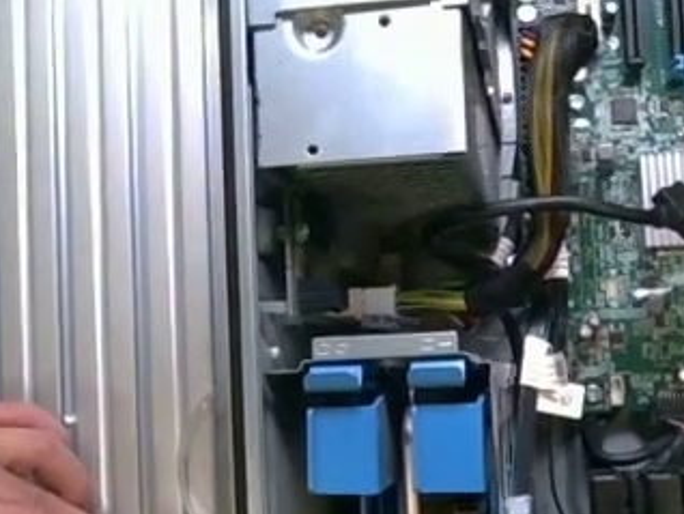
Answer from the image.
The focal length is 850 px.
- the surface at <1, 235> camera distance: 18.8 inches
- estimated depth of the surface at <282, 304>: 10.7 inches
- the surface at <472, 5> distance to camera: 10.1 inches
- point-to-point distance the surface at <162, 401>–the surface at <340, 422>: 8.3 inches
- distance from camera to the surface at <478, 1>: 10.9 inches
